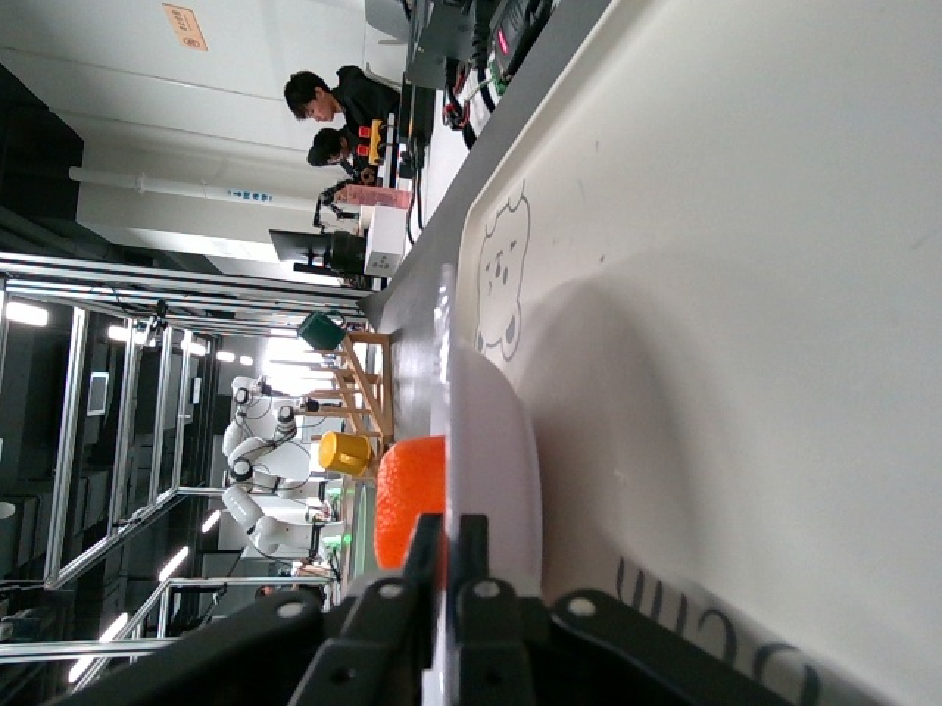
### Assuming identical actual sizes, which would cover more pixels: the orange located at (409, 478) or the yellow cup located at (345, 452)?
The orange

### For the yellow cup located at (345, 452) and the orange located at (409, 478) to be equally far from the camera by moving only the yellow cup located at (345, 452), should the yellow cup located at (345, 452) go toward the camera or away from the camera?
Toward the camera

